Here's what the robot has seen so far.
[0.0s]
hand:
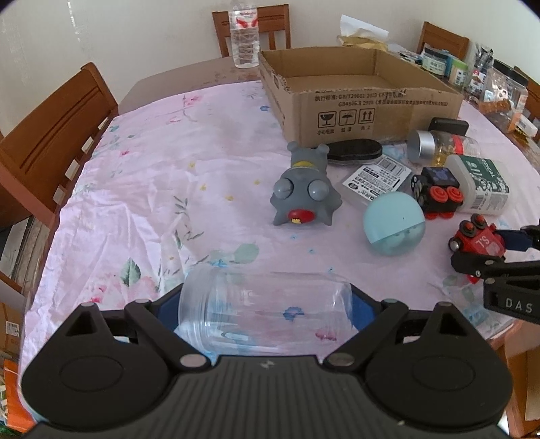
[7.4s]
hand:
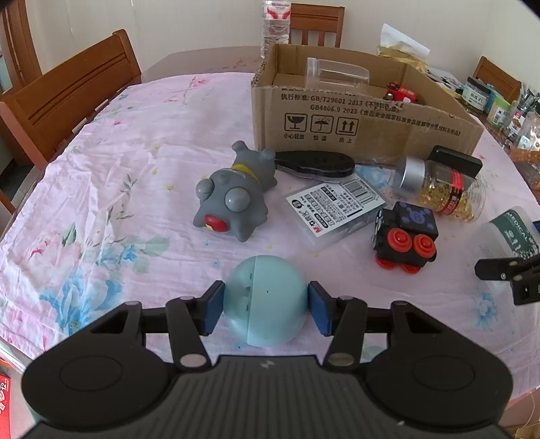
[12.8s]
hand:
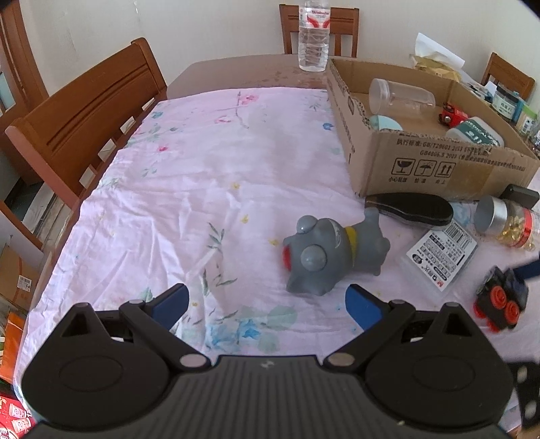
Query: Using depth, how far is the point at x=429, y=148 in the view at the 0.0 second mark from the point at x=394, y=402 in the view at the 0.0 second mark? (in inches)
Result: 10.5in.
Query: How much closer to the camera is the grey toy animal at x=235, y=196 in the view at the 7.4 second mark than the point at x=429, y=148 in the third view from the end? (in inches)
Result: 2.2in.
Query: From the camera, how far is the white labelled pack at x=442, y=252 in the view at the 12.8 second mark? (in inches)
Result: 6.9in.
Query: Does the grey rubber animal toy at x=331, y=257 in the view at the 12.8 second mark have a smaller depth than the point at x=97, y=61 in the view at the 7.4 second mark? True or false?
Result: True.
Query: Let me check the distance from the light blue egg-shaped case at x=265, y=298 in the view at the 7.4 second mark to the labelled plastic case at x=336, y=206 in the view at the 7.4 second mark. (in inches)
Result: 4.2in.
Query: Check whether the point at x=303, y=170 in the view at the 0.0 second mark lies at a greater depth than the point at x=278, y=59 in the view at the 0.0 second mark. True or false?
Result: False.
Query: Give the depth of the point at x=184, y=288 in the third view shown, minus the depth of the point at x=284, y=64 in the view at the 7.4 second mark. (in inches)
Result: -9.3in.
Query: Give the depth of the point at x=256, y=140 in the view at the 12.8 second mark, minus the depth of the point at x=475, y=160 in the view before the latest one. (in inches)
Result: 4.0in.
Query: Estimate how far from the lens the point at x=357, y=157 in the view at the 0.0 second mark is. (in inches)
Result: 9.3in.
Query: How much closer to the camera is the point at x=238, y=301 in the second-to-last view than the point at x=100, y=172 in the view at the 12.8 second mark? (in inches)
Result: 6.4in.
